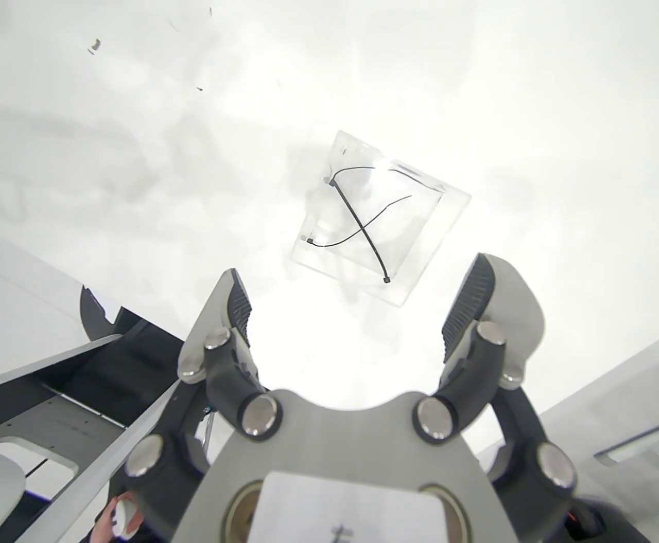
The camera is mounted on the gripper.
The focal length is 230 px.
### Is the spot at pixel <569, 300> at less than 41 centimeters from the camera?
yes

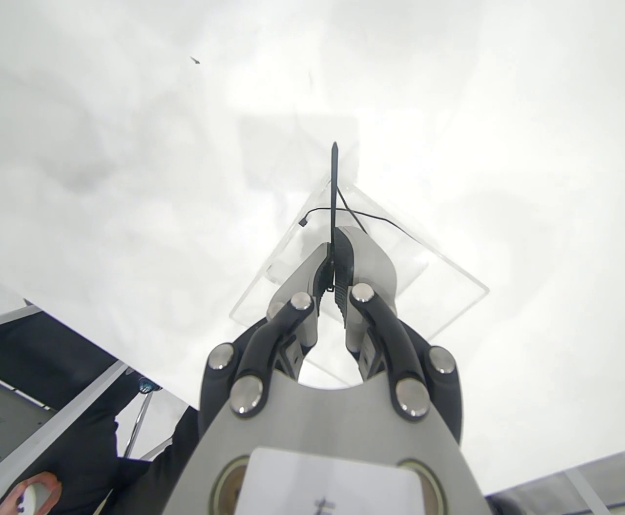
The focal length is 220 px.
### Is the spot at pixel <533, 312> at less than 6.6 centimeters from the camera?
no

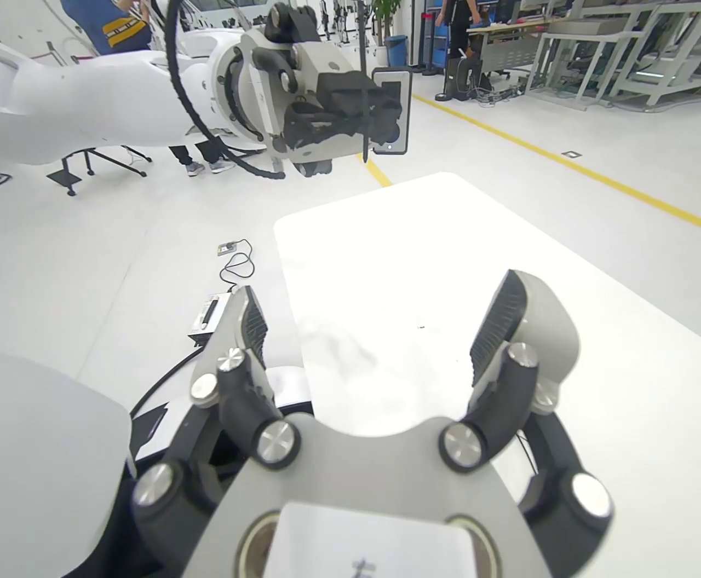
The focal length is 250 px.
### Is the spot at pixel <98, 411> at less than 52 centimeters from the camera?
yes

